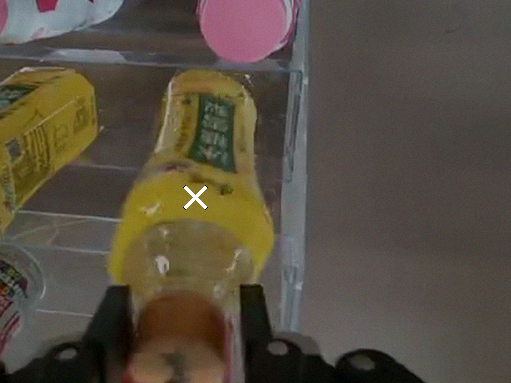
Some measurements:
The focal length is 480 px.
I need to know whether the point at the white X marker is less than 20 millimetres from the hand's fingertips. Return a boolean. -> false
